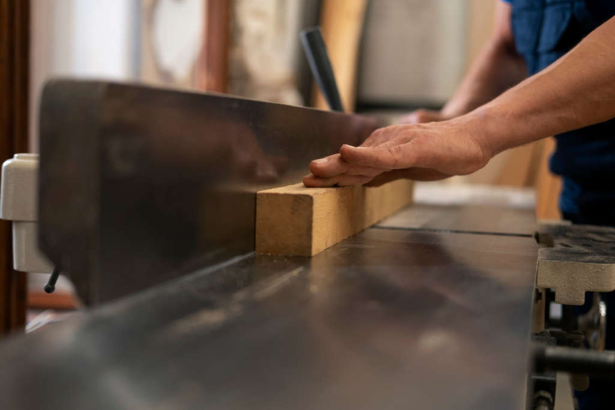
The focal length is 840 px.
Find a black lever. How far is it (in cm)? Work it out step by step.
Pixel: (321, 67)
Endpoints: (307, 28), (337, 110)
Size in pixels = sqrt((337 - 307)^2 + (110 - 28)^2) = 87 px
Actual size: about 11.0 cm
Distance from the camera = focal length * actual size / size in pixels = 840 * 11.0 / 87 = 106.2 cm
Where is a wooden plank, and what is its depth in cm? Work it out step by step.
Pixel: (322, 215)
Endpoints: (257, 229), (411, 195)
Size in pixels = sqrt((411 - 257)^2 + (229 - 195)^2) = 158 px
Actual size: about 13.9 cm
Distance from the camera = focal length * actual size / size in pixels = 840 * 13.9 / 158 = 73.9 cm
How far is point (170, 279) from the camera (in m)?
0.632
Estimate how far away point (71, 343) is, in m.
0.541
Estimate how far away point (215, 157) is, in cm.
67.2
